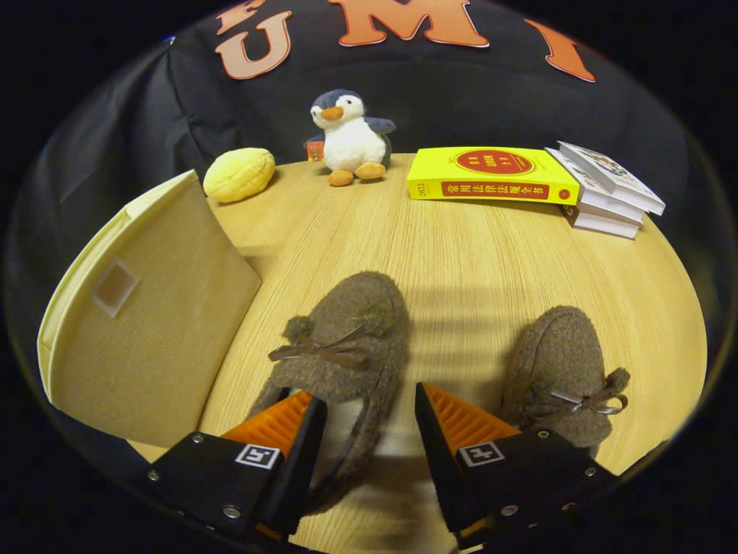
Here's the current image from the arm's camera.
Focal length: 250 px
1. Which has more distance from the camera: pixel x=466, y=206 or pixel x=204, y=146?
pixel x=204, y=146
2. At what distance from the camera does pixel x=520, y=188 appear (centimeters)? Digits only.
29.3
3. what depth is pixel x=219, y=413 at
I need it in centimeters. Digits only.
18.1
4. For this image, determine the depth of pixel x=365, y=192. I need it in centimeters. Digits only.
41.0
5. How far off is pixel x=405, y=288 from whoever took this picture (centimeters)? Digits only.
26.1
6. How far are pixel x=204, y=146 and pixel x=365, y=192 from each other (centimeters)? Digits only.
78.5
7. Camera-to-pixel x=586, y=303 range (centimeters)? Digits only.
20.2
